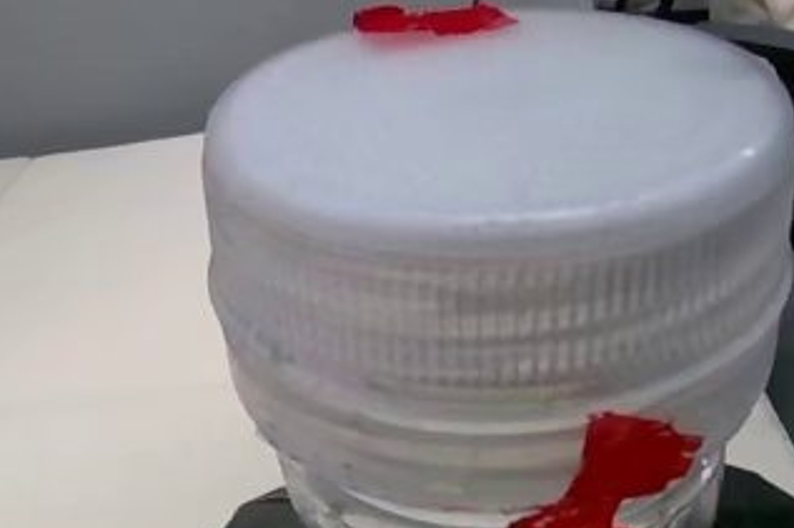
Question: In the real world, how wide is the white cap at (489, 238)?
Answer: Width-wise, the white cap at (489, 238) comes in at 3.5 centimeters.

